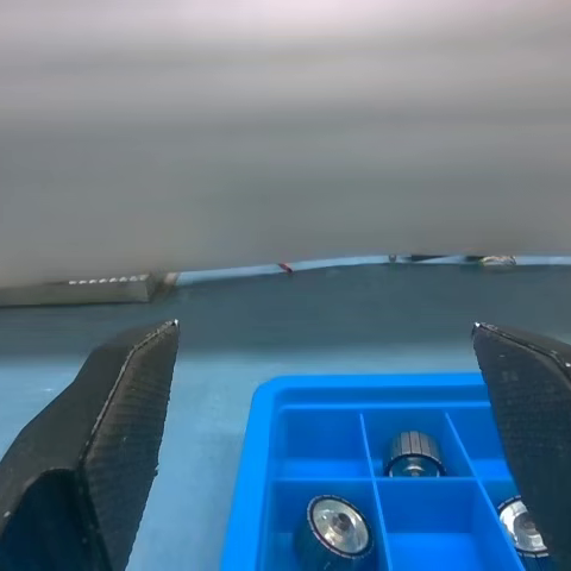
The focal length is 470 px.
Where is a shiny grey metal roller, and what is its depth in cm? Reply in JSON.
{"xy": [413, 457], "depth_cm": 25.5}
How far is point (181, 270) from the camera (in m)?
0.64
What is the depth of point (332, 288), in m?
0.60
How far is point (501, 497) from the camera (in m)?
0.23
